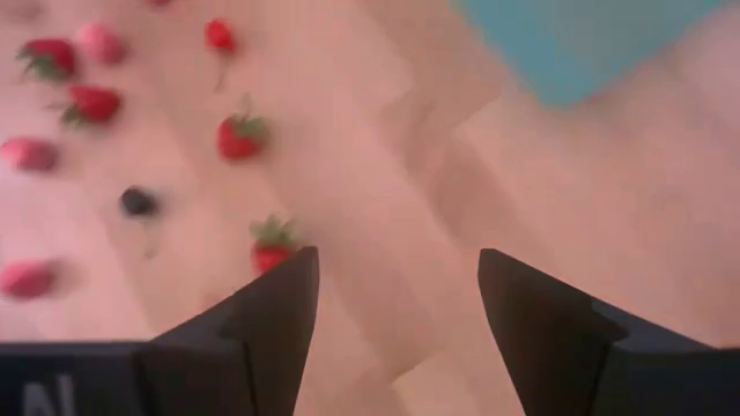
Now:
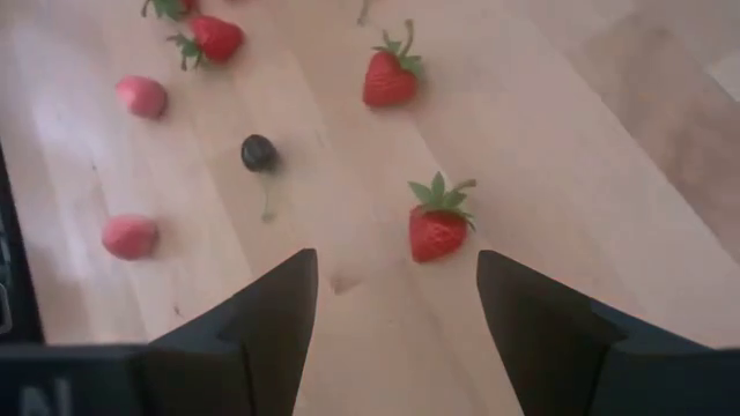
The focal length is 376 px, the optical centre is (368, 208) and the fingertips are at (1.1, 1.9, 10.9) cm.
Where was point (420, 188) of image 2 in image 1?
[258, 226]
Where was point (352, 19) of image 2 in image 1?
[210, 87]
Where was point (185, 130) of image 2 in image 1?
[74, 181]
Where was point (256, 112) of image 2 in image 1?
[135, 165]
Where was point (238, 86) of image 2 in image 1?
[119, 142]
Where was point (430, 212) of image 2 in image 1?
[267, 244]
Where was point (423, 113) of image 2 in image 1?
[270, 164]
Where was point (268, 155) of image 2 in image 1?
[146, 204]
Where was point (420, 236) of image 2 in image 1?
[260, 262]
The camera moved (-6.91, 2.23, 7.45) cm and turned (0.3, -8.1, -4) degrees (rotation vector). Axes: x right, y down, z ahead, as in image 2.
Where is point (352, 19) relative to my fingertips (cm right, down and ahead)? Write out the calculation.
Match in image 1: (210, 87)
Lens distortion: small
Corrected for the turn = (210, 87) rotated by (-0.3, 8.1, 4) degrees = (278, 86)
Shift in x = 278 − 352 = -74 px
Pixels from centre = 278 − 368 = -90 px
Depth = (focal length × move right − pixels from centre × move ahead) ÷ shift = (376 × (-6.91) − (-90) × 7.45) ÷ (-74) = (-2598.16 − (-670.5)) ÷ (-74) = -1927.66 ÷ (-74) = 26.0 cm
Right of the camera = (x − centre x) × depth ÷ focal length = (352 − 368) × 26.0 ÷ 376 = -1.1 cm
Down from the camera = (y − centre y) × depth ÷ focal length = (19 − 208) × 26.0 ÷ 376 = -13.1 cm
Offset = (right, down, depth) − fingertips = (-1.1, -13.1, 26.0) − (1.1, 1.9, 10.9) = (-2.2, -15.0, 15.1) cm
Would closing now pinch that exact spot? no
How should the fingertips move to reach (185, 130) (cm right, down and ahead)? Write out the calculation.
Match in image 1: (74, 181)
Lens distortion: small
Corrected for the turn = (74, 181) rotated by (-0.3, 8.1, 4) degrees = (154, 169)
Shift in y = 169 − 130 = 39 px
Pixels from centre = 169 − 208 = -39 px
Depth = (focal length × move down − pixels from centre × move ahead) ÷ shift = (376 × 2.23 − (-39) × 7.45) ÷ 39 = (838.48 − (-290.55)) ÷ 39 = 1129.03 ÷ 39 = 28.9 cm
Right of the camera = (x − centre x) × depth ÷ focal length = (185 − 368) × 28.9 ÷ 376 = -14.1 cm
Down from the camera = (y − centre y) × depth ÷ focal length = (130 − 208) × 28.9 ÷ 376 = -6.0 cm
Offset = (right, down, depth) − fingertips = (-14.1, -6.0, 28.9) − (1.1, 1.9, 10.9) = (-15.2, -7.9, 18.0) cm
Would closing now pinch that exact spot? no
